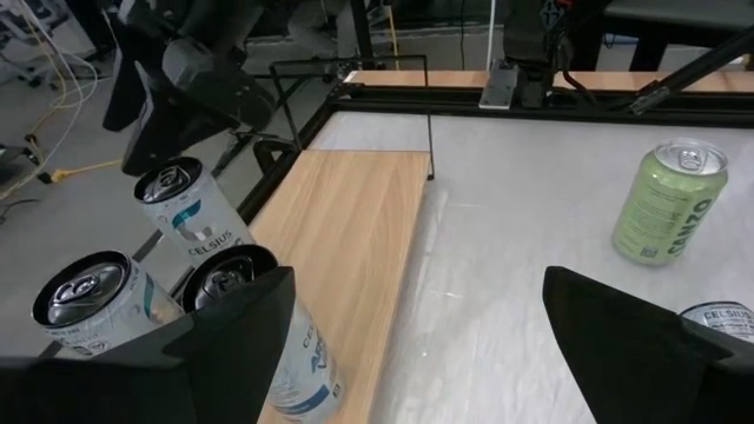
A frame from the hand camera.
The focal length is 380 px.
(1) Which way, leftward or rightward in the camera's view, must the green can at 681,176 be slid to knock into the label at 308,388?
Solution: leftward
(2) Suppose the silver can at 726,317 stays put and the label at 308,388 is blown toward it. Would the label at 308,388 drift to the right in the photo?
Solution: yes
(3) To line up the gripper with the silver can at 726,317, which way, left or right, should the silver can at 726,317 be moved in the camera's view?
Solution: left
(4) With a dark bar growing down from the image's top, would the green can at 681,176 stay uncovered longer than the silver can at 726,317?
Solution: no
